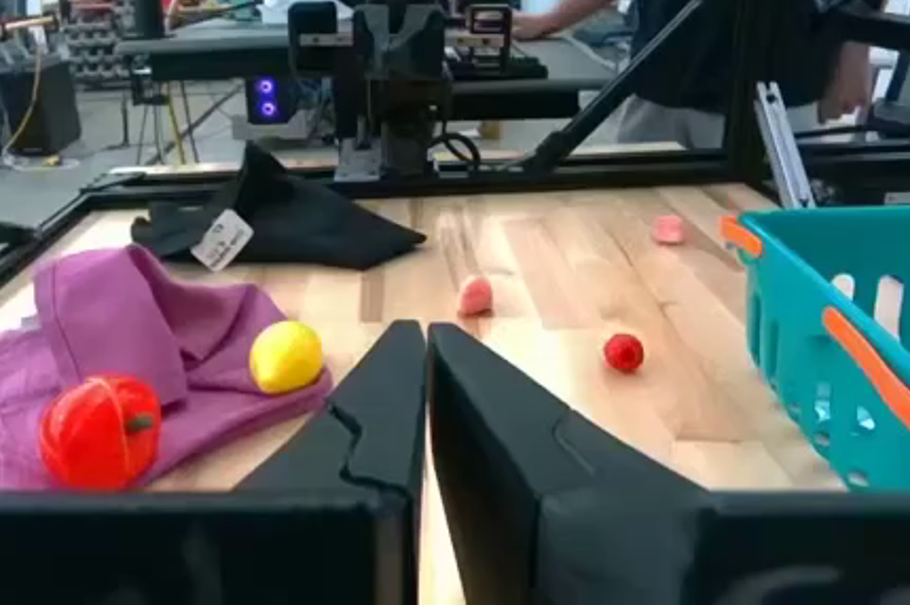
Which would a vertical shutter slit moving right-to-left across the frame expose last, the yellow lemon at (286, 347) or the red tomato at (104, 417)?
The red tomato.

Excluding the object nearer the right edge of the view, which one remains, the red tomato at (104, 417) or the yellow lemon at (286, 347)?
The red tomato.

